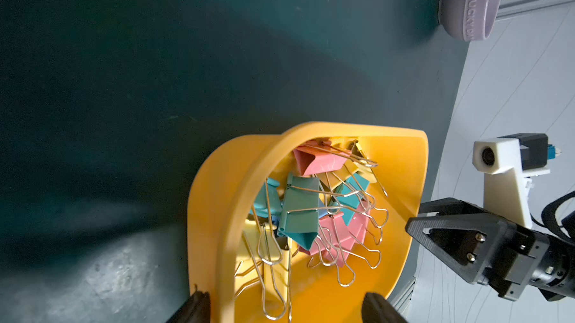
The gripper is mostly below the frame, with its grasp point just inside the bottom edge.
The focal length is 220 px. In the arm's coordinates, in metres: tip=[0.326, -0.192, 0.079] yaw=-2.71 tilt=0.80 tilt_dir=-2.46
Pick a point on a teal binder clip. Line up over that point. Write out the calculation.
Teal binder clip: at (298, 226)
Going straight down, the gripper lands at: (215, 244)
Error right in the image ≈ 0.049 m
Error up in the image ≈ 0.005 m
Image right, in the arm's axes = (cos(yaw), sin(yaw)) = (cos(-2.71), sin(-2.71)) = (-0.908, -0.418)
Image up, in the arm's axes = (-sin(yaw), cos(yaw)) = (0.418, -0.908)
Move = error right × image right + error up × image up = 0.049 × (-0.908, -0.418) + 0.005 × (0.418, -0.908) = (-0.042, -0.025) m
Target = tip + move = (0.326, -0.192) + (-0.042, -0.025) = (0.284, -0.217) m
Length of the move = √((-0.042)² + (-0.025)²) = 0.049 m
Lined up before the move (within 0.02 m)? 0.049 ≥ 0.02, so no
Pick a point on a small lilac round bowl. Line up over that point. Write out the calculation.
Small lilac round bowl: at (466, 16)
Going straight down, the gripper lands at: (215, 244)
Error right in the image ≈ 0.356 m
Error up in the image ≈ 0.196 m
Image right, in the arm's axes = (cos(yaw), sin(yaw)) = (cos(-2.71), sin(-2.71)) = (-0.908, -0.418)
Image up, in the arm's axes = (-sin(yaw), cos(yaw)) = (0.418, -0.908)
Move = error right × image right + error up × image up = 0.356 × (-0.908, -0.418) + 0.196 × (0.418, -0.908) = (-0.241, -0.327) m
Target = tip + move = (0.326, -0.192) + (-0.241, -0.327) = (0.085, -0.519) m
Length of the move = √((-0.241)² + (-0.327)²) = 0.406 m
Lined up before the move (within 0.02 m)? 0.406 ≥ 0.02, so no
